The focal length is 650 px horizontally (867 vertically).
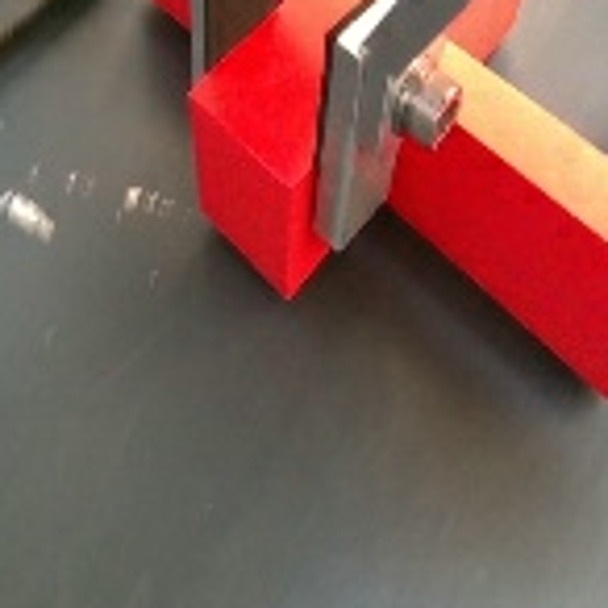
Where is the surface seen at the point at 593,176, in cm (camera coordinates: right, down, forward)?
(5.9, -2.0, 13.8)

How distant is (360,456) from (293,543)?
0.80 inches

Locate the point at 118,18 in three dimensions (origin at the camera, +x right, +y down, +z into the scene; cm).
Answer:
(-5.8, -6.7, 19.6)

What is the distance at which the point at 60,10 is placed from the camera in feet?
0.645

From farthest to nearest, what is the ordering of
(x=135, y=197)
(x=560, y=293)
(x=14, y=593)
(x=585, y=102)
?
(x=585, y=102) → (x=135, y=197) → (x=560, y=293) → (x=14, y=593)

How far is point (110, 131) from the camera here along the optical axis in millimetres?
177

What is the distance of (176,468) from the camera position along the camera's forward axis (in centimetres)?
13.8

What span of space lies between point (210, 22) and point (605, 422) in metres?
0.110

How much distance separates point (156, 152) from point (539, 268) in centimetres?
9.9

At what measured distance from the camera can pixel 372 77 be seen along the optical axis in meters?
0.116

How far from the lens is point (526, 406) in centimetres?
15.0

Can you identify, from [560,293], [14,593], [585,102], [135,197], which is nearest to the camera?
[14,593]

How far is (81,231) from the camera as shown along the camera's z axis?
6.38 inches

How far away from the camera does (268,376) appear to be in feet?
0.488

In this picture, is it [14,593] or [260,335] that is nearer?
[14,593]

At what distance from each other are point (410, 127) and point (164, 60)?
97 millimetres

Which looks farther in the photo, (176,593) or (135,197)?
(135,197)

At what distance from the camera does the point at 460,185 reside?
0.150 m

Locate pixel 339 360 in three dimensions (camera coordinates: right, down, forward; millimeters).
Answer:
(8, 10, 152)

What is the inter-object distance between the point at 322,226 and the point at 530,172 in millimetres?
43

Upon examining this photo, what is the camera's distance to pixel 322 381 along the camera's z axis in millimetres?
149

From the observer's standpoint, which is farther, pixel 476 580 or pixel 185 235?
pixel 185 235
